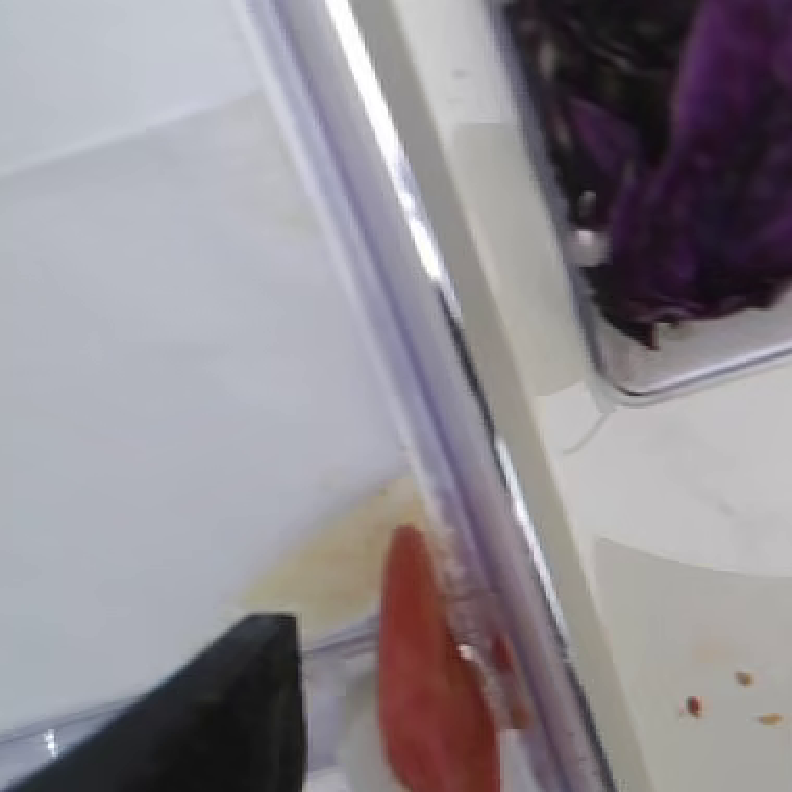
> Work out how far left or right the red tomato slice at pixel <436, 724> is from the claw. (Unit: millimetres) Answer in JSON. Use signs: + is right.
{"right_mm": -24}
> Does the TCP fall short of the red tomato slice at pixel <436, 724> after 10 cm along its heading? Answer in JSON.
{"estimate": false}
